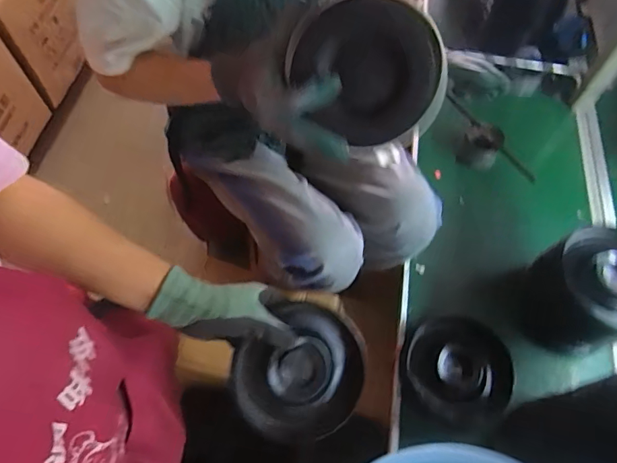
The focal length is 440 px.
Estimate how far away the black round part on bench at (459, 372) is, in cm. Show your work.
Endpoints: (459, 316), (459, 427)
Physical size ≈ 16.4 cm
Size in pixels = 427 - 316 = 111 px
Depth = focal length · physical size / size in pixels = 440 · 16.4 / 111 = 65.0 cm
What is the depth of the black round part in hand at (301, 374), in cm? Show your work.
Endpoints: (296, 293), (296, 443)
Physical size ≈ 17.5 cm
Size in pixels = 443 - 293 = 150 px
Depth = focal length · physical size / size in pixels = 440 · 17.5 / 150 = 51.3 cm
